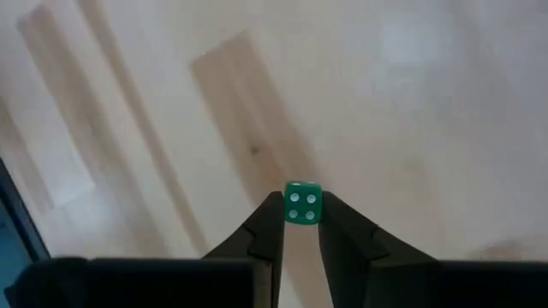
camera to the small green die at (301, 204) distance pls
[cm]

9.4

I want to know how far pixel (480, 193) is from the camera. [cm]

13.3

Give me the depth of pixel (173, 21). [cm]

15.1

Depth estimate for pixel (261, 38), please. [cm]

14.4

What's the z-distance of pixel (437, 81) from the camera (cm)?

13.2

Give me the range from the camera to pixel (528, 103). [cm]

12.6

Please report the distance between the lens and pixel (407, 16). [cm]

13.1

